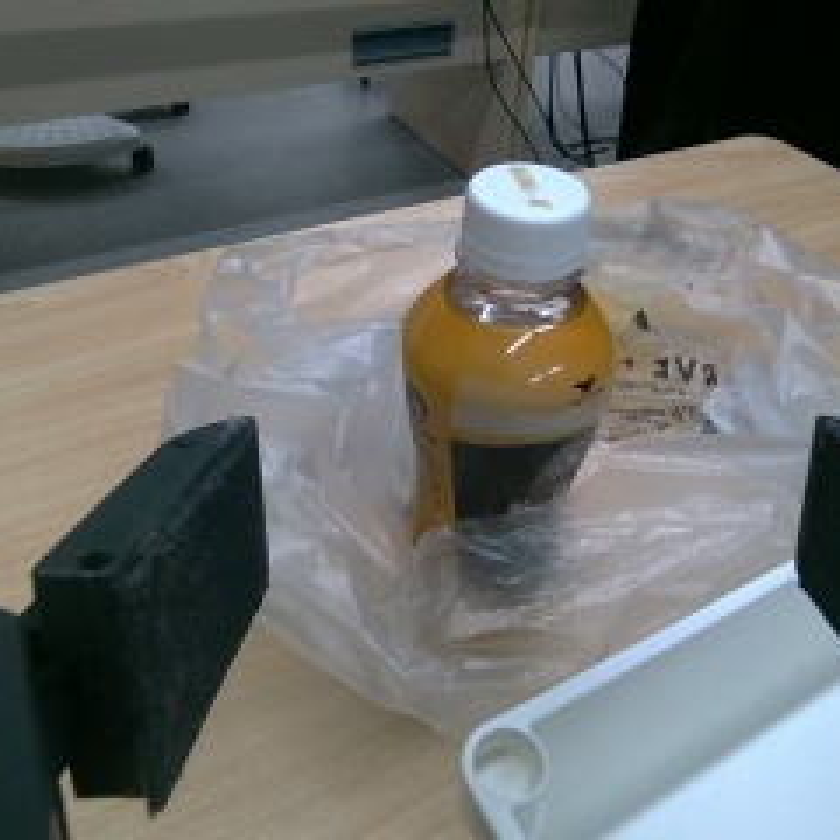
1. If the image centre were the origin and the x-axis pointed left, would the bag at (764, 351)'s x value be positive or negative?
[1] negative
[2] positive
[1] negative
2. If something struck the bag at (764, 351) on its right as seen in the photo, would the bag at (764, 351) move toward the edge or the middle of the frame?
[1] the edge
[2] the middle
[2] the middle
